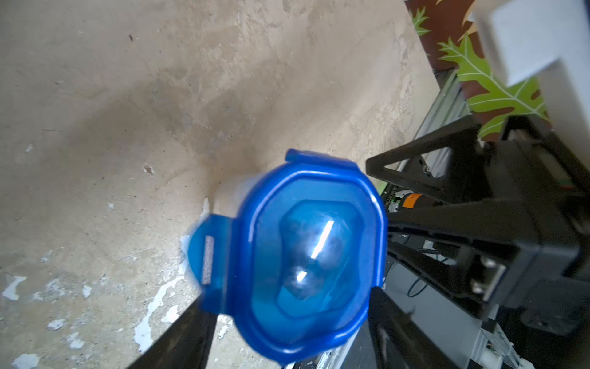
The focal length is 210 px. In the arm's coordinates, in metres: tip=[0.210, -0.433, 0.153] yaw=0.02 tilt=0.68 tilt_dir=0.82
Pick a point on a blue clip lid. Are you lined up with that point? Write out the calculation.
Blue clip lid: at (307, 255)
Where the gripper would land if it went straight down: (293, 299)
Gap right in the picture ≈ 0.002 m
Gap up in the picture ≈ 0.021 m
Picture right, in the arm's axes = (cos(yaw), sin(yaw)) = (cos(0.02), sin(0.02)) = (1.000, 0.020)
Picture up, in the arm's axes = (-sin(yaw), cos(yaw)) = (-0.020, 1.000)
Move = gap right × picture right + gap up × picture up = 0.002 × (1.000, 0.020) + 0.021 × (-0.020, 1.000) = (0.002, 0.021) m
Target = tip + move = (0.210, -0.433) + (0.002, 0.021) = (0.212, -0.412) m
Length of the move = √(0.002² + 0.021²) = 0.021 m
Lined up (within 0.02 m)? 0.021 ≥ 0.02, so no
